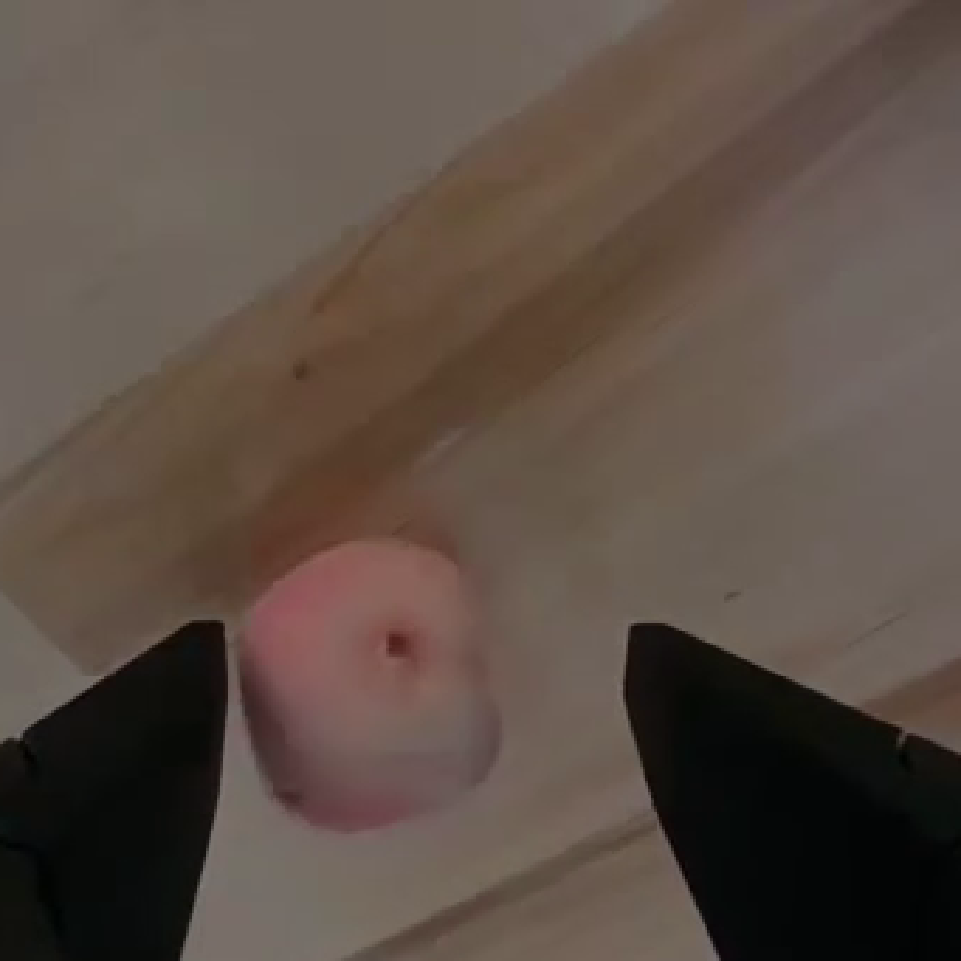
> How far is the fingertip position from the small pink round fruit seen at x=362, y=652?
roughly 0.017m
